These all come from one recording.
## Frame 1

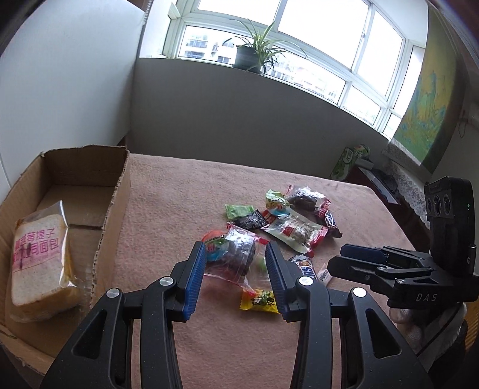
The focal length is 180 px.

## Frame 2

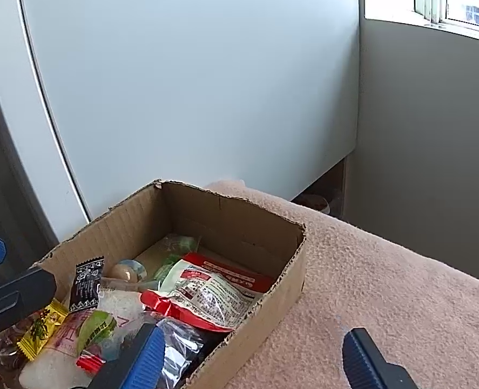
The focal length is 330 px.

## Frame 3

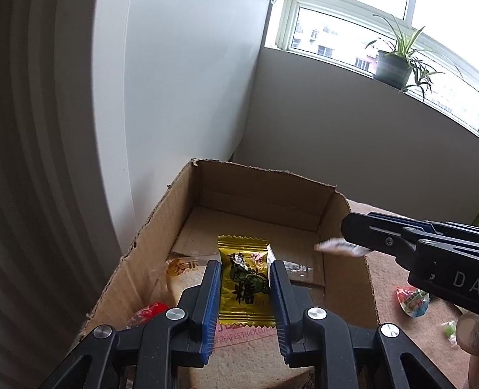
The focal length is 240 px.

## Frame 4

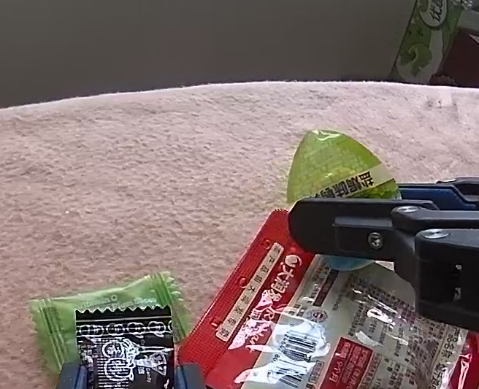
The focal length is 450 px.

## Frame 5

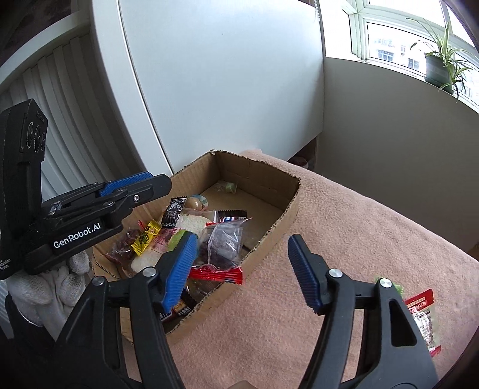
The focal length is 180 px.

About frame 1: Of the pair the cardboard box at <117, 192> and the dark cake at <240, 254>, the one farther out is the dark cake.
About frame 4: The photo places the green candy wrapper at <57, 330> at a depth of 120 millimeters.
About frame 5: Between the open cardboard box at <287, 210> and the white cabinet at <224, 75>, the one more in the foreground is the open cardboard box.
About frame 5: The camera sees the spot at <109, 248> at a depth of 204 millimeters.
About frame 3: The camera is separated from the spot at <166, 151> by 279 millimeters.
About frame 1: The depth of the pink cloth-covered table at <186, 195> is 264 millimeters.
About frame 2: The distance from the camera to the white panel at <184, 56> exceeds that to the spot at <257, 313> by 166 millimeters.
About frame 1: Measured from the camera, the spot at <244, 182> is 330 millimeters away.
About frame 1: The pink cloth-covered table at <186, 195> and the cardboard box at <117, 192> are 122 millimeters apart.
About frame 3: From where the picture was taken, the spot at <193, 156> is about 382 millimeters away.
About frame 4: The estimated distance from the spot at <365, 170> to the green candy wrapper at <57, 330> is 112 millimeters.
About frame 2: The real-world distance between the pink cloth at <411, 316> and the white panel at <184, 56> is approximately 339 millimeters.
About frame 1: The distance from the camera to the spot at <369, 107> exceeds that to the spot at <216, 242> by 1311 millimeters.
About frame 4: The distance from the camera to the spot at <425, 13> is 838 millimeters.
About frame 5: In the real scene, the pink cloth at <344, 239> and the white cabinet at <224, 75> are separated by 337 millimeters, point to point.
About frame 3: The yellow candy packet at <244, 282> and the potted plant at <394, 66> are 874 millimeters apart.
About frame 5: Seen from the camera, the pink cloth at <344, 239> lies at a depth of 208 millimeters.
